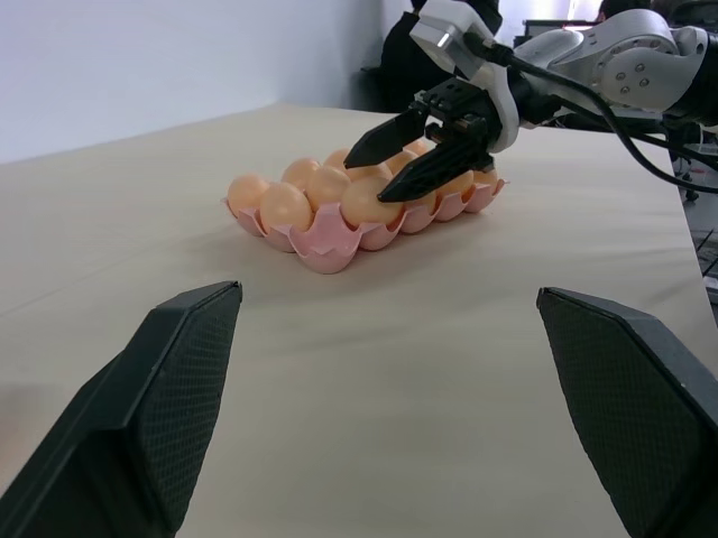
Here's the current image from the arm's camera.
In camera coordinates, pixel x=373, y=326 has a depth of 24.4 cm.
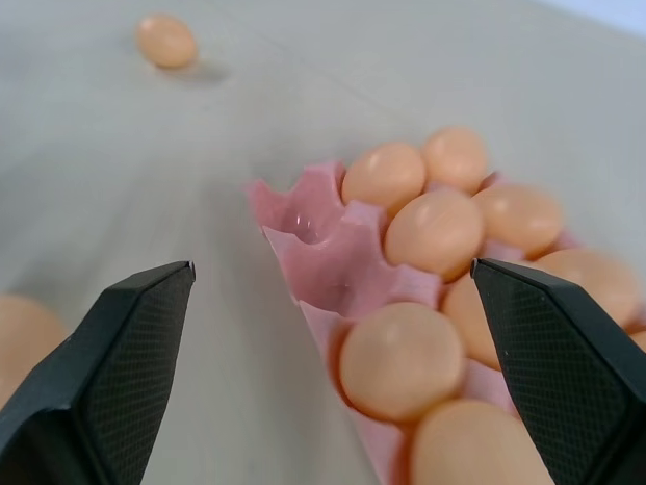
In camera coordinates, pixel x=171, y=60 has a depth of 31.9 cm.
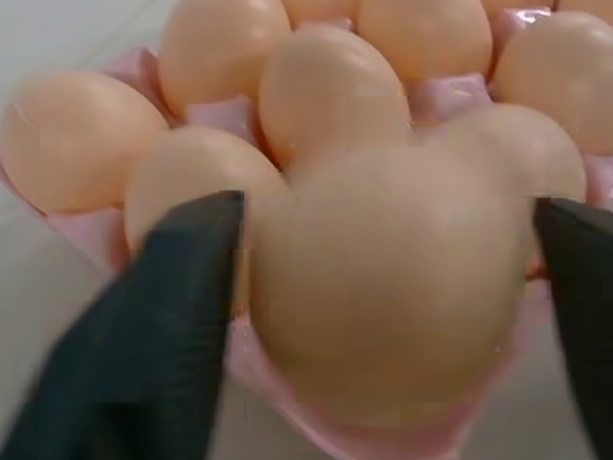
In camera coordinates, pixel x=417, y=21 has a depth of 15.3 cm.
